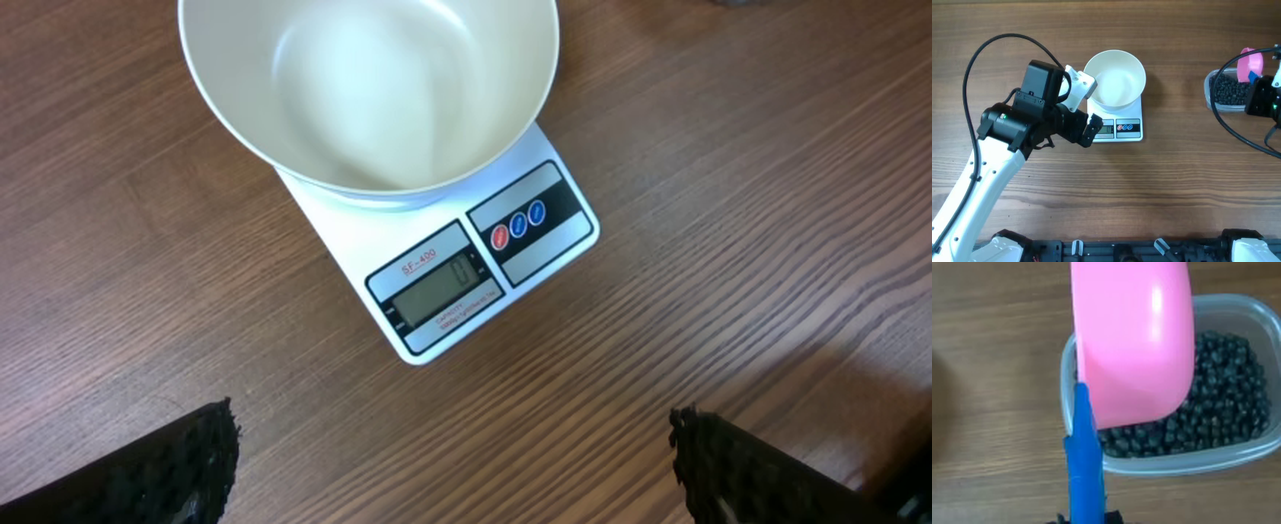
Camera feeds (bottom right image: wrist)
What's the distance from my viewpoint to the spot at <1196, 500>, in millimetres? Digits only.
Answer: 381
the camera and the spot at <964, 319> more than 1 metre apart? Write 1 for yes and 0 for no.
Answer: 0
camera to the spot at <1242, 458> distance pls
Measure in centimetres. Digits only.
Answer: 32.1
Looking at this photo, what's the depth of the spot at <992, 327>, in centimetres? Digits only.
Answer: 43.4
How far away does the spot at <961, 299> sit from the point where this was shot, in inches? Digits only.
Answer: 17.5
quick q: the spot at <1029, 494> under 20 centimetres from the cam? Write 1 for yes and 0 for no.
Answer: 0
